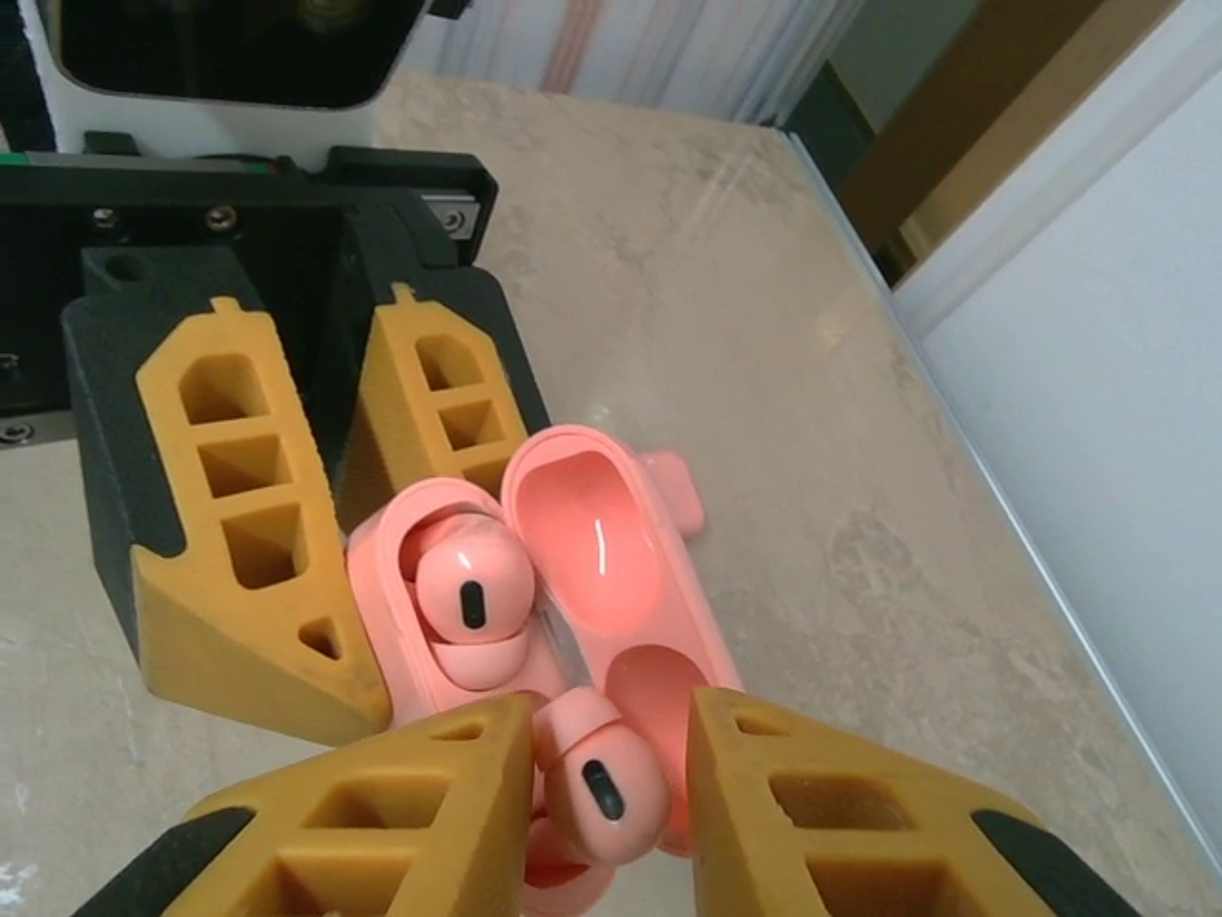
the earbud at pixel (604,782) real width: 1.4 cm
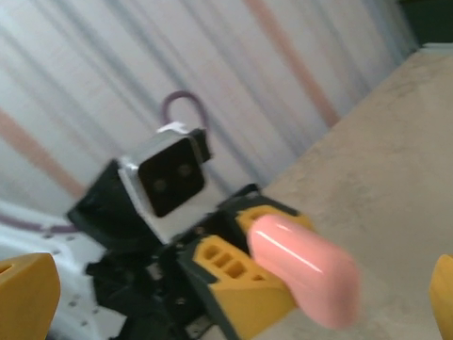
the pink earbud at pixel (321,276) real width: 2.8 cm
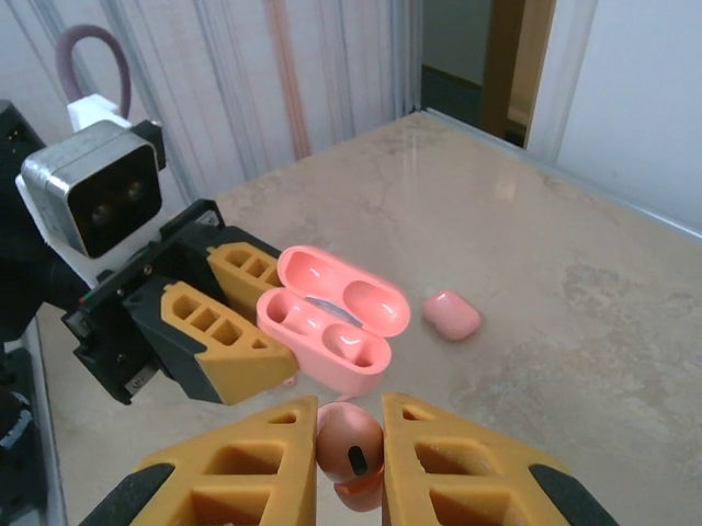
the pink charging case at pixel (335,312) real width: 5.8 cm
